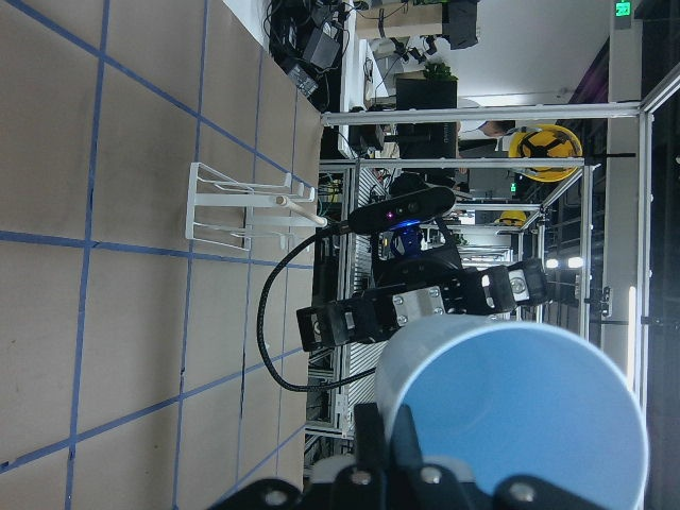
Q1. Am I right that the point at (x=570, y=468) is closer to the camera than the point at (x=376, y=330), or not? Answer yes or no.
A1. yes

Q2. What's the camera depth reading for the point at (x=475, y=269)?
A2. 30.1cm

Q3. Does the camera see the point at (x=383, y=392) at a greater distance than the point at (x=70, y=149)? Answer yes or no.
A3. no

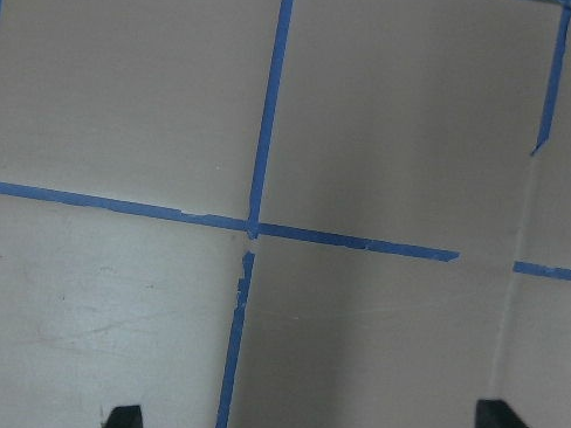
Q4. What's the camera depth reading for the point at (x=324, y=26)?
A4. 47.0cm

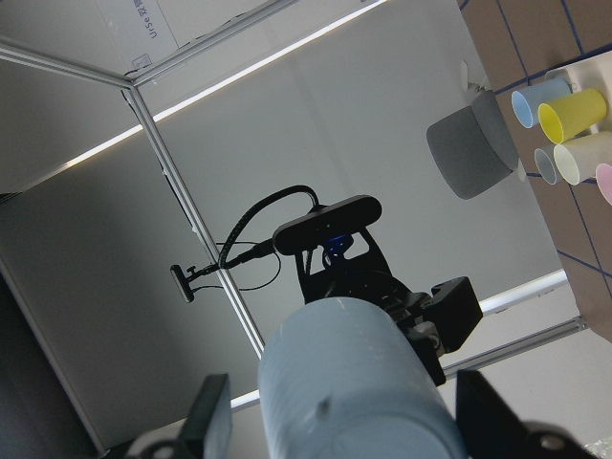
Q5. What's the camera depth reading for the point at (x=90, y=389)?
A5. 286.6cm

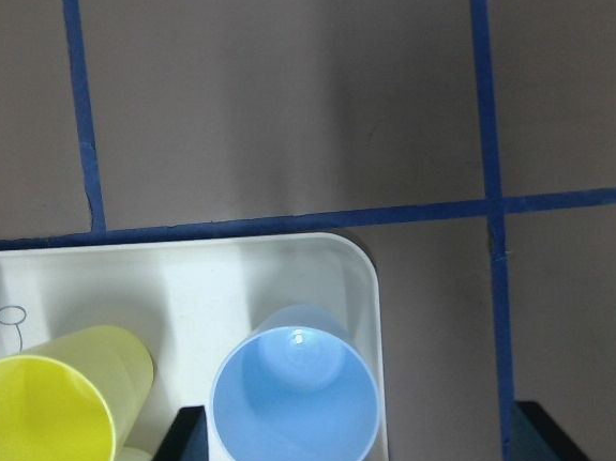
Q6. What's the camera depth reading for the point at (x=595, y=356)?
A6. 30.5cm

